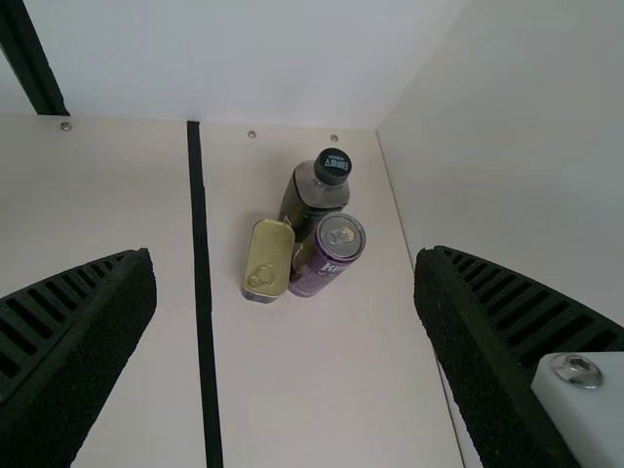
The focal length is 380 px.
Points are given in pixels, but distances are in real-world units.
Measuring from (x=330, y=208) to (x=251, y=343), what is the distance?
0.640ft

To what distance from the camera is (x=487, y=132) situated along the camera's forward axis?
44.7 cm

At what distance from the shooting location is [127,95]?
0.516 meters

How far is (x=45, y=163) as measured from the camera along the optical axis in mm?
495

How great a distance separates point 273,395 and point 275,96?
1.355 ft

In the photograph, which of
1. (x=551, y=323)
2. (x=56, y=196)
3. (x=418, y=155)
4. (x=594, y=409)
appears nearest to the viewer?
(x=594, y=409)

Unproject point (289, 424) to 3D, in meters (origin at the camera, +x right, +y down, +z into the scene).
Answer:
(-0.028, 0.227, 0.452)

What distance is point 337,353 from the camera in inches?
19.85

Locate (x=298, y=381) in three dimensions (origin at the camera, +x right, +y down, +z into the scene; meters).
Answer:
(-0.017, 0.185, 0.475)

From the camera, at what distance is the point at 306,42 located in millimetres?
488

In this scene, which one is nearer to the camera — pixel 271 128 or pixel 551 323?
pixel 551 323

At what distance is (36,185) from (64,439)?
0.519 m

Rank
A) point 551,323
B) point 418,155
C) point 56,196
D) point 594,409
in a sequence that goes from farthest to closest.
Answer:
point 418,155 → point 56,196 → point 551,323 → point 594,409

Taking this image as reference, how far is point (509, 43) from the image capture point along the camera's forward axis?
16.19 inches

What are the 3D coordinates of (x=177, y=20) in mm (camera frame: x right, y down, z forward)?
(-154, -242, 433)

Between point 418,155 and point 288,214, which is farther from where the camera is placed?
point 418,155

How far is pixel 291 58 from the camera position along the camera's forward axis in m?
0.509

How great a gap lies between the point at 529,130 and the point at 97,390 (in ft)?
1.432

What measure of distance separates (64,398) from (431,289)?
8.5 centimetres

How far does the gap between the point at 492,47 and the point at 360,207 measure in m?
0.278

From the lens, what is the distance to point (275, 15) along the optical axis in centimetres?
44.7

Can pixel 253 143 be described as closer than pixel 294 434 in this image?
No

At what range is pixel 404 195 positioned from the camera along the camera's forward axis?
0.615 m
